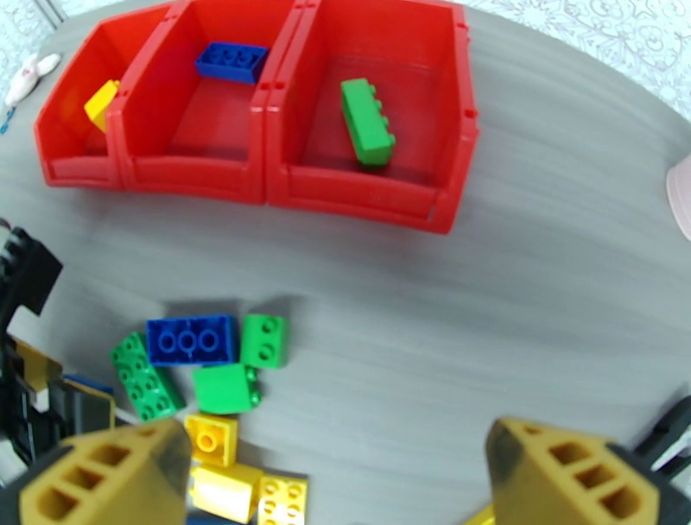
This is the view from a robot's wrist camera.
Input: If you trim the photo inward from its right edge, which gets cut off first, the blue brick at column 205, row 339 or the sorted green brick at column 368, row 126? Return JSON.
Output: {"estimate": "the sorted green brick"}
Input: If a tool must reach the sorted green brick at column 368, row 126 from the side not facing the blue brick at column 205, row 339, is that right or left, from the camera's view? Return JSON.
Output: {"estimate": "right"}
